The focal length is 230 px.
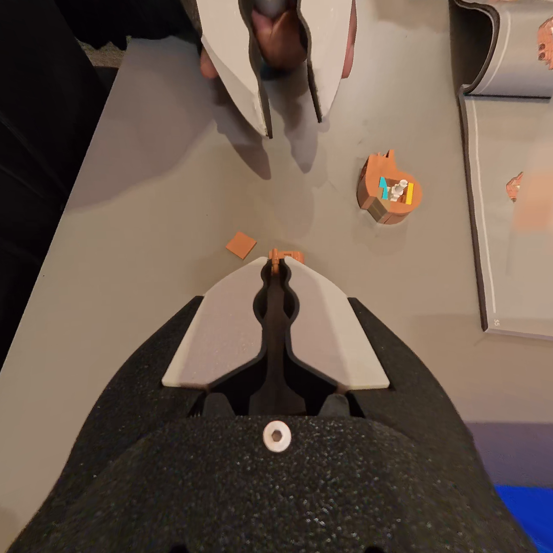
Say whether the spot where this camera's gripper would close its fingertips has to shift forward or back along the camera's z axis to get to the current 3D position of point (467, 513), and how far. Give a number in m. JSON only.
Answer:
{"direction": "back", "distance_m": 0.104}

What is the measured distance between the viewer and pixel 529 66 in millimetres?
159

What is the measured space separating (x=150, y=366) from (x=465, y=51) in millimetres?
332

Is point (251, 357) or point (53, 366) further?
point (53, 366)

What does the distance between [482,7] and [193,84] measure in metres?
0.233

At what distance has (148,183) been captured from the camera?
0.599ft

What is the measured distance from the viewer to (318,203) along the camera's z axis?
17.2 cm

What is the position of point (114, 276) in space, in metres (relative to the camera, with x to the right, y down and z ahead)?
(-0.114, 0.000, 0.163)

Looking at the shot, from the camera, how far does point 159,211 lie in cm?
17.6

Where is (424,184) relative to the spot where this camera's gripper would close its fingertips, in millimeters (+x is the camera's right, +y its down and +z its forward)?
(110, -58, 28)

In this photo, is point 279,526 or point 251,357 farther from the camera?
point 251,357

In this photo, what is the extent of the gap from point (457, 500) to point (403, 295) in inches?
4.86

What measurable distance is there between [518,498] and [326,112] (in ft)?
0.677

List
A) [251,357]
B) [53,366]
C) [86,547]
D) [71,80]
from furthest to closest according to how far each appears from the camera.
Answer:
[71,80]
[53,366]
[251,357]
[86,547]

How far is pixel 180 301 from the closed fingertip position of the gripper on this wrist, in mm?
71

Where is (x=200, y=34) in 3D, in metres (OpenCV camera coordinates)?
(-0.038, -0.122, 0.117)

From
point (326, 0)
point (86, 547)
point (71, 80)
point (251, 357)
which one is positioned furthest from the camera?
point (71, 80)

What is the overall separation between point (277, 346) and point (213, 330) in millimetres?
75

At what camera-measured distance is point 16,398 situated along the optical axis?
0.144 m

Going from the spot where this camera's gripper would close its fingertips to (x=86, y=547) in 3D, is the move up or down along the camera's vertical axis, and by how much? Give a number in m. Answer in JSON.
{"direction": "down", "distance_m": 0.052}

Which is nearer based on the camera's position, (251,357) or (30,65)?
(251,357)

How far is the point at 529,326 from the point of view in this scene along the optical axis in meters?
0.140

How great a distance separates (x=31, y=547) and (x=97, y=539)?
0.013 metres

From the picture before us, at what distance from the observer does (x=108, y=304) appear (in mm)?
158

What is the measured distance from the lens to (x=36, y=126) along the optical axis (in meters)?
0.162

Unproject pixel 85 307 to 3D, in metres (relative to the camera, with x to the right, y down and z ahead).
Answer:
(-0.130, 0.021, 0.158)

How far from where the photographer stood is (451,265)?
0.509ft
